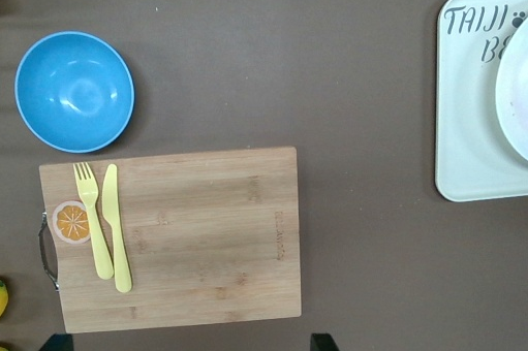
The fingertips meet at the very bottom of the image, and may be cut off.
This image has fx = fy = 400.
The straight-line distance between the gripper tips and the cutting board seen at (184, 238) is 0.367 meters.
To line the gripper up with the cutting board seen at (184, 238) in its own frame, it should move 0.035 meters to the left and 0.033 meters down.
